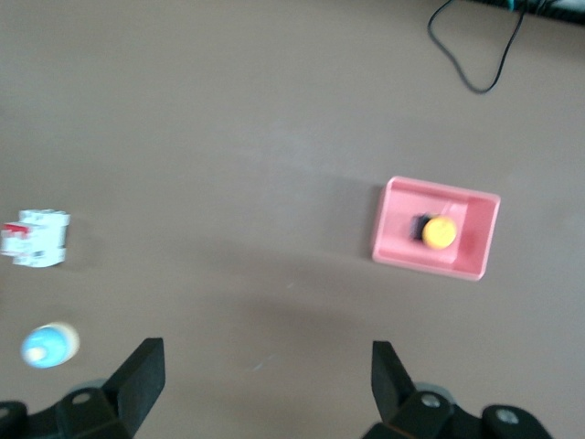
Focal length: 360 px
In the gripper frame, how far must I translate up or down so I'm aligned with the yellow button @ (440, 232)? No need to be exact.

up 12 mm

quick check: the yellow button @ (440, 232) left or right of the tool tip

right

How far does the camera sit from the yellow button @ (440, 232)? No need to be exact.

443 mm

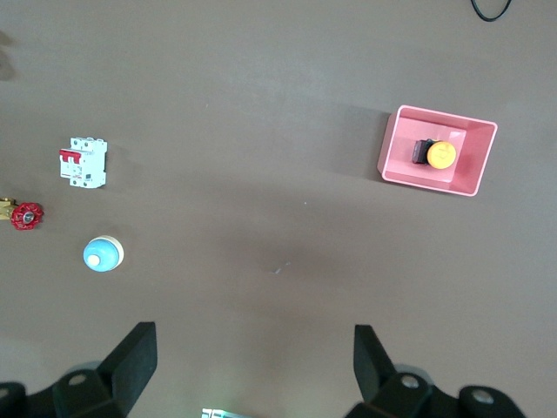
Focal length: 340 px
In the gripper frame, how far must I translate up or down so I'm aligned with the yellow button @ (441, 152)? No need to be exact.

up 104 mm

quick check: the yellow button @ (441, 152) left or right of the tool tip

right

How far does the camera sit from the yellow button @ (441, 152)? No need to be exact.

477 mm

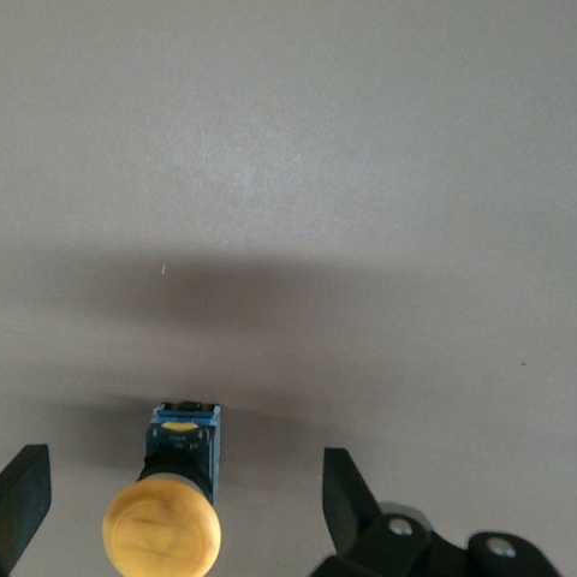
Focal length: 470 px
In the gripper frame, how far must I translate up or down so I'm aligned with the yellow button @ (161, 523)? No need to be exact.

down 12 mm

How far does the camera sit from the yellow button @ (161, 523)? No need to be exact.

146 mm

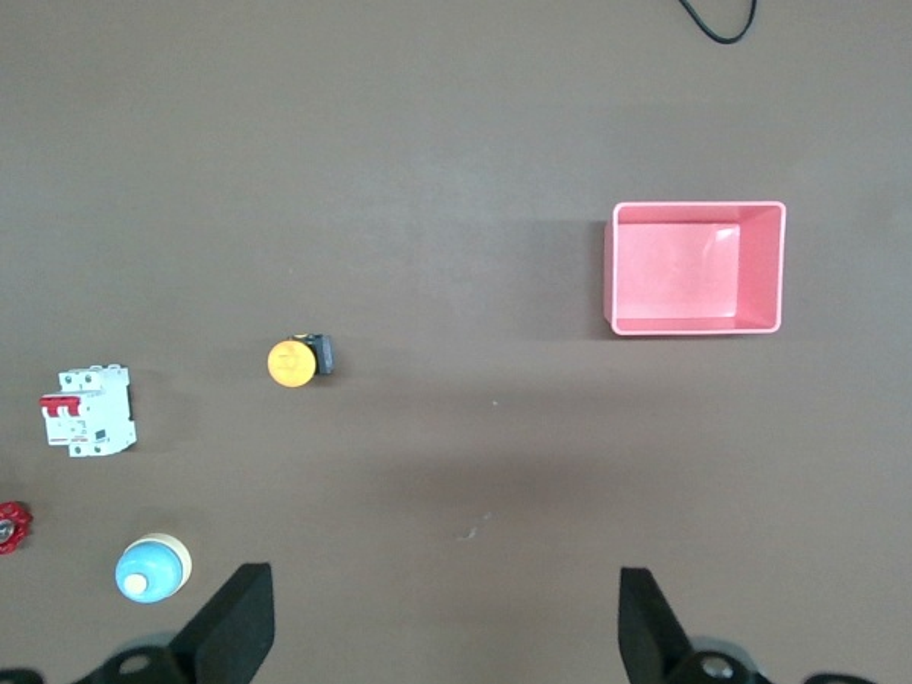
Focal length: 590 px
In the gripper frame, how far must I translate up or down so I'm aligned with the yellow button @ (293, 364)? No need to be exact.

up 25 mm

How far does the camera sit from the yellow button @ (293, 364)? No need to be exact.

487 mm

